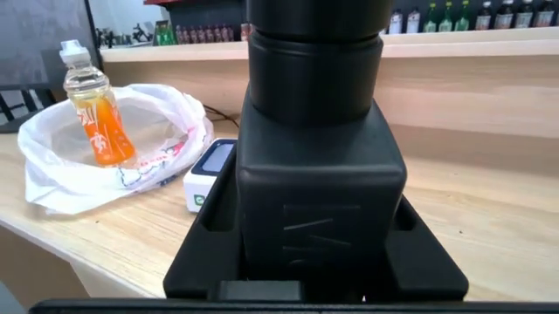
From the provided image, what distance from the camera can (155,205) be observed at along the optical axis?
1.407 ft

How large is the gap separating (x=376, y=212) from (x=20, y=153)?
2.903 ft

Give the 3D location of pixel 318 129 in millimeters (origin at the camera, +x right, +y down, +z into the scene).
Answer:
(9, -7, 68)

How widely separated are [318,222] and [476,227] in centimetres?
35.1

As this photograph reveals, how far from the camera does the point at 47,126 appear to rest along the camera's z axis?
19.34 inches

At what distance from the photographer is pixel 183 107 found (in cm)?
58.8

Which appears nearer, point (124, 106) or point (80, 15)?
point (124, 106)

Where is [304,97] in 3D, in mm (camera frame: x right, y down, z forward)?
(6, -14, 64)

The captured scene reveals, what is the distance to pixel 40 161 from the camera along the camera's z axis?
1.499 feet

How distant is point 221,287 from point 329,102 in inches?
1.85

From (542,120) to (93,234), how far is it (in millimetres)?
712

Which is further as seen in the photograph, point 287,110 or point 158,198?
point 158,198

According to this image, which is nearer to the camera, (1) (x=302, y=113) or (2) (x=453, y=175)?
(1) (x=302, y=113)

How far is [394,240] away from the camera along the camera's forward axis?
0.251ft

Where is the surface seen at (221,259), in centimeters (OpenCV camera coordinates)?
(-1.4, 2.5, 7.1)

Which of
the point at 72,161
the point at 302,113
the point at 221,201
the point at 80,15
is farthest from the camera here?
the point at 80,15

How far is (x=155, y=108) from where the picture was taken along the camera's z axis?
0.602 metres

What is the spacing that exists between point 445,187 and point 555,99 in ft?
0.802

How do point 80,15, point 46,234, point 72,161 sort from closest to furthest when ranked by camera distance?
point 46,234, point 72,161, point 80,15

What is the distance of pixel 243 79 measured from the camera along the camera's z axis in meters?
0.711

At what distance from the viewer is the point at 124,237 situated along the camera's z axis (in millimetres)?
377

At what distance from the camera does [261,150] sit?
0.063 meters

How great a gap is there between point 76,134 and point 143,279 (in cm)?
36.9
